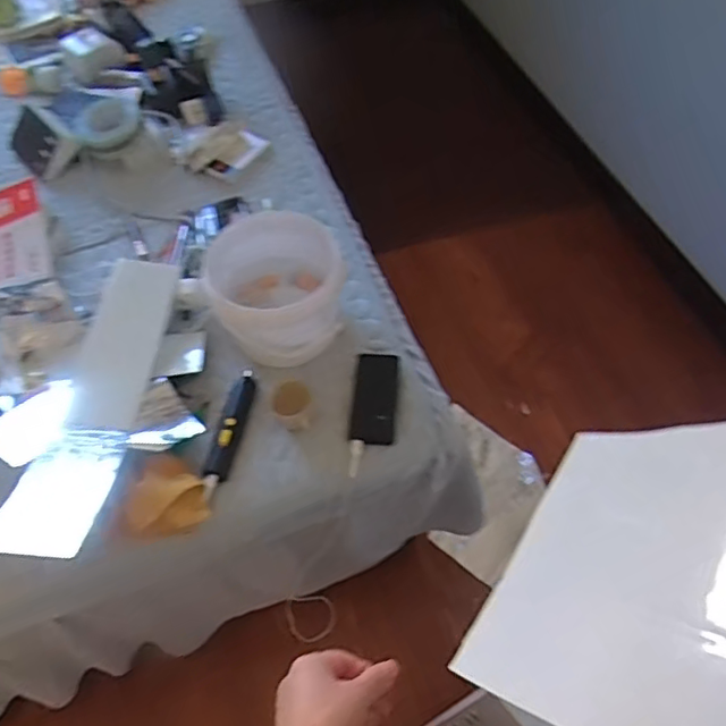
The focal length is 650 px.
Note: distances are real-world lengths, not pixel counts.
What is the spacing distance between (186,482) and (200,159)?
0.664 m

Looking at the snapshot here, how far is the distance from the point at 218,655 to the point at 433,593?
16.10 inches

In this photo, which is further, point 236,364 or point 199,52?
point 199,52

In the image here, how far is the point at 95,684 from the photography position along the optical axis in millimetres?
1099

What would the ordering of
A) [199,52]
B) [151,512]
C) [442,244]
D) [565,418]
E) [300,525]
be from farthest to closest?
[442,244], [565,418], [199,52], [300,525], [151,512]

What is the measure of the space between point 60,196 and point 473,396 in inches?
38.46

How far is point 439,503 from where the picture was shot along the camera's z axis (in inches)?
40.30

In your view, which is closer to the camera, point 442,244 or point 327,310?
point 327,310

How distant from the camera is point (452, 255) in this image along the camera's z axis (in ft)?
5.231

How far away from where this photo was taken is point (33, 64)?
1373 mm

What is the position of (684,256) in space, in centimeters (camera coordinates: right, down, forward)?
(81.4, -26.8, 164.8)

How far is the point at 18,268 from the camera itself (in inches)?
42.97

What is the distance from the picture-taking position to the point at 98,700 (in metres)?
1.097

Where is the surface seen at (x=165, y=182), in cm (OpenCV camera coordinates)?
(-36.5, -33.4, 120.2)

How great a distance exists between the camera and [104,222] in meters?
1.171

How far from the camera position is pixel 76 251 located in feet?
3.783

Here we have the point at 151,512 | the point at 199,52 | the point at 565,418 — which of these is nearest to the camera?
the point at 151,512

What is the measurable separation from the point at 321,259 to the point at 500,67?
1.289 metres

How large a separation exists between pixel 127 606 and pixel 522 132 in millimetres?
1642

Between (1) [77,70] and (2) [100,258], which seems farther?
(1) [77,70]

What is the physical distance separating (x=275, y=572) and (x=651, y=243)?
133.8 centimetres

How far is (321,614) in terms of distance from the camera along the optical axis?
1.093 m

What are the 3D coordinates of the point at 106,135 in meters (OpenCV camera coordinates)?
(-0.481, -0.426, 1.220)
